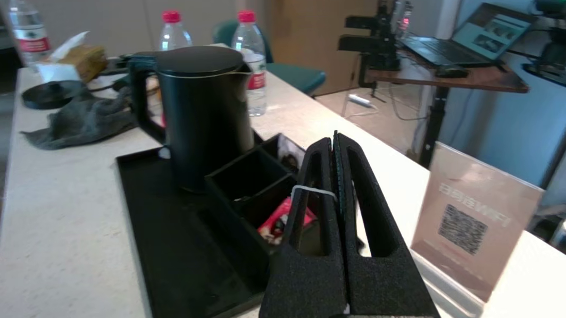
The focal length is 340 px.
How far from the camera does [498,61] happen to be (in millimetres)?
1116

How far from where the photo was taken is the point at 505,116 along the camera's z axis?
1.33 m

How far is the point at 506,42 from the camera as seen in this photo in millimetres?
1084

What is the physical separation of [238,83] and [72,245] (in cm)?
29.5

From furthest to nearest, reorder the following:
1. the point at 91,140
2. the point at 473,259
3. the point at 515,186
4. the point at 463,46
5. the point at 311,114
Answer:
the point at 463,46
the point at 311,114
the point at 91,140
the point at 473,259
the point at 515,186

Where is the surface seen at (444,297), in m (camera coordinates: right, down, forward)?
(0.176, 0.150, 0.356)

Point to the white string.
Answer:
(311,190)

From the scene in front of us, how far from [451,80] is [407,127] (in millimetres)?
1284

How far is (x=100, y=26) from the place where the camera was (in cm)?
184.5

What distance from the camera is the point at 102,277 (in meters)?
0.40

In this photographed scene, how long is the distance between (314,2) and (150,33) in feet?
3.70

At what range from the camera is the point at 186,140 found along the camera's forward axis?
1.584 ft

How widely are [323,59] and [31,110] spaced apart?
2.18m

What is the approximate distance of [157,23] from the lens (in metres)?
1.96

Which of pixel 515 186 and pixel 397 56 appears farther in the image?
pixel 397 56

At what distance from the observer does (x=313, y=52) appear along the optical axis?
8.504ft

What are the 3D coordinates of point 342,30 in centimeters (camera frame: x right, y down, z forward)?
(46.6, -99.5, 261.3)

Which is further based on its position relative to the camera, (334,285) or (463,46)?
(463,46)
